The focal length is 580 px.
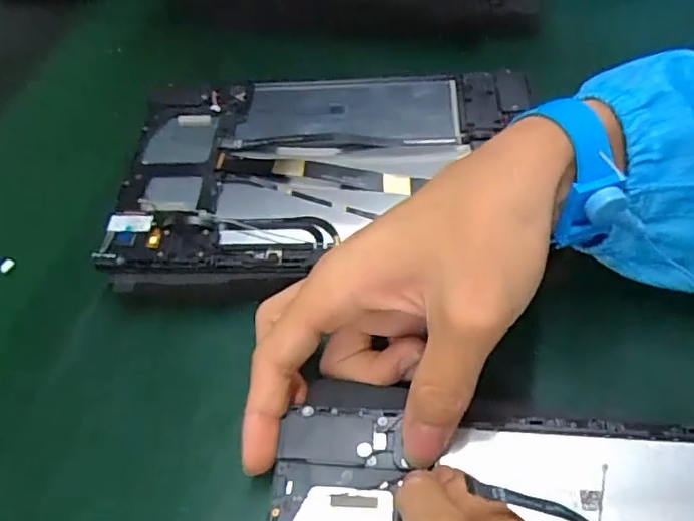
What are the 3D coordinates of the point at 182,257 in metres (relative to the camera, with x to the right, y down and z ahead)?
(-0.087, -0.001, 0.306)

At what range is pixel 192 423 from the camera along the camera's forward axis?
0.939ft

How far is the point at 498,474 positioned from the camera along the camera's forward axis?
24.4 centimetres

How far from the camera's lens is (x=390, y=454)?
9.31 inches

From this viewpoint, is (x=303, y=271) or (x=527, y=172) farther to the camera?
(x=303, y=271)

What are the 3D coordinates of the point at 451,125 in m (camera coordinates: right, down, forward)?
(0.062, -0.080, 0.344)

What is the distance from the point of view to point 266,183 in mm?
332

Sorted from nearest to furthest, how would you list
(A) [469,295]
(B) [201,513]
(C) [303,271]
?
(A) [469,295] → (B) [201,513] → (C) [303,271]

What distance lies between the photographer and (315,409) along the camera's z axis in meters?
0.253

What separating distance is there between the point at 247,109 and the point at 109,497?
234 millimetres

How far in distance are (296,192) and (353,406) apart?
0.421 feet

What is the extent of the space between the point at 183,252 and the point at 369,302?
0.414 feet

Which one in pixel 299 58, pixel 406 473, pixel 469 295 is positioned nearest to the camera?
pixel 469 295

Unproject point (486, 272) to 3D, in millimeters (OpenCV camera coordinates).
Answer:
(49, 4, 203)

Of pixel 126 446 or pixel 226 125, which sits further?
pixel 226 125

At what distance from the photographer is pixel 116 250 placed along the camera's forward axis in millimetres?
307

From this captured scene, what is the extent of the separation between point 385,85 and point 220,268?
163 mm

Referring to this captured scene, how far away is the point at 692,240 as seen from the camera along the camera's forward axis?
0.254m

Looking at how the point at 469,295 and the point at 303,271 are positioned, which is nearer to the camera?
the point at 469,295

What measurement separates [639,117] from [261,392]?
0.626 feet

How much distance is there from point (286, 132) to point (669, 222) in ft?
0.699

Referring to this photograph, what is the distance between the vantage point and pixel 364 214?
31.5cm

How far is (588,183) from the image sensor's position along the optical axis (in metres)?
0.230
